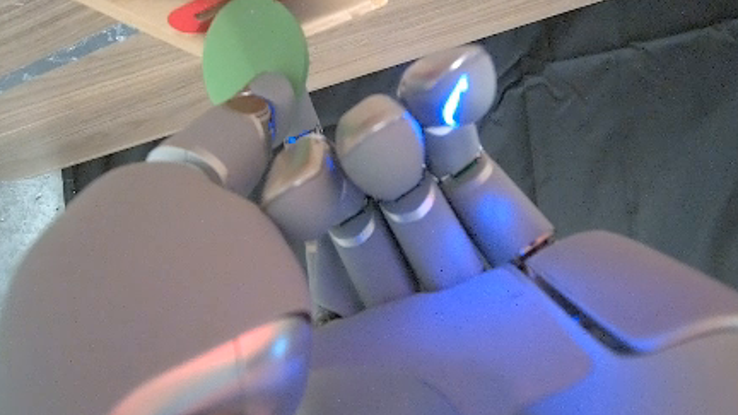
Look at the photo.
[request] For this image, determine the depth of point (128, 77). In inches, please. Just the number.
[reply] 14.2
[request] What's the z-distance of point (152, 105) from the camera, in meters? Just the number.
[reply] 0.439
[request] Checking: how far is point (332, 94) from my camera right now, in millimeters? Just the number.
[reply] 530
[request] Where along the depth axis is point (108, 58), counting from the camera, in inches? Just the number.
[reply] 12.7
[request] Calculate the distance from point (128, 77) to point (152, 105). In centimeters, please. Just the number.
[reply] 8.2
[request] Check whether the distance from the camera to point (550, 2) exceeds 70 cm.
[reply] No
